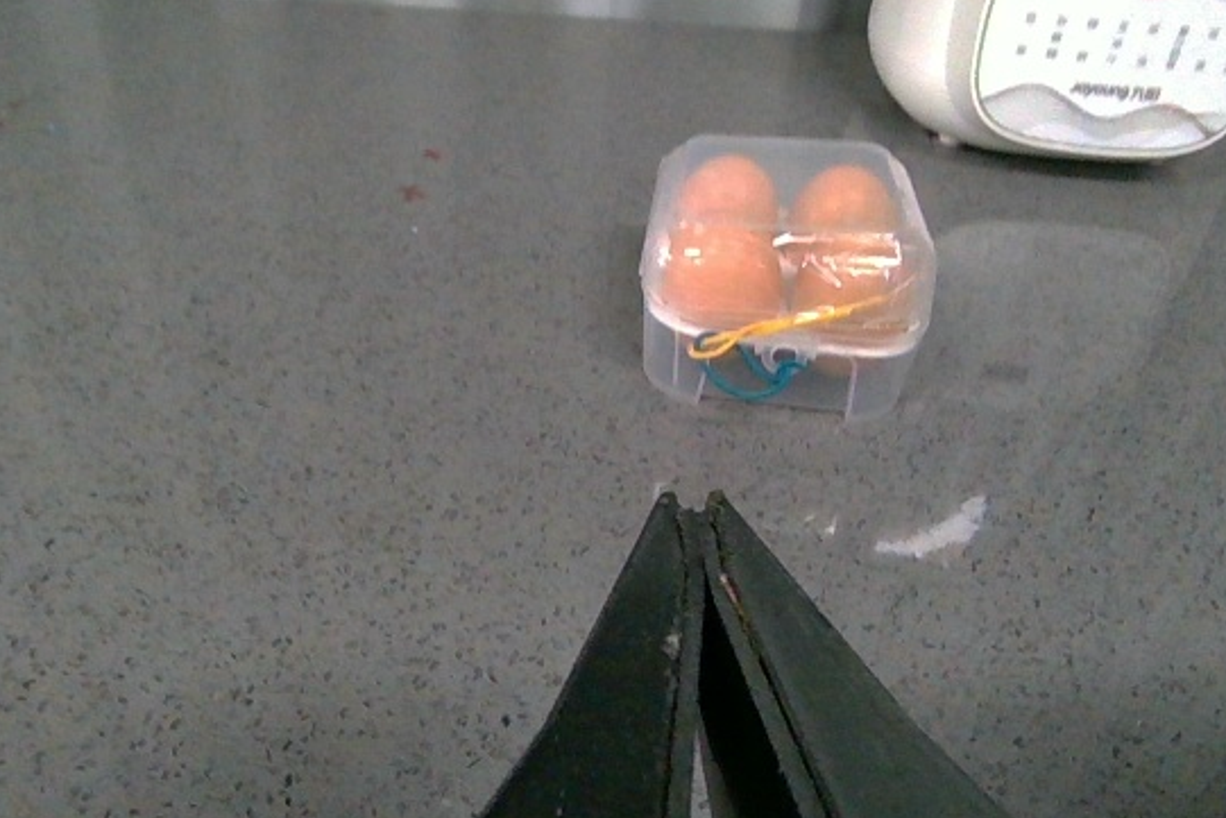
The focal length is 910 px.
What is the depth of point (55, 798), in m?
0.200
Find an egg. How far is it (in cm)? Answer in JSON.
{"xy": [721, 266], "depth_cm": 30.3}
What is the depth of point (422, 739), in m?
0.216
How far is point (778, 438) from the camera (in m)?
0.313
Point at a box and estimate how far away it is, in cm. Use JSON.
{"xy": [787, 275], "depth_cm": 30.6}
